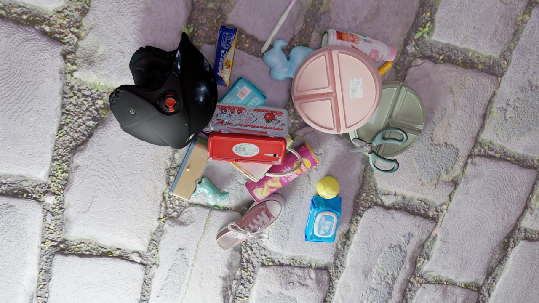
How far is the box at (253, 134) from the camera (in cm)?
98.6
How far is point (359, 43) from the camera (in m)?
0.977
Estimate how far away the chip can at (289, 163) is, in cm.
108.9
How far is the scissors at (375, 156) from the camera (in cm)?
110.5
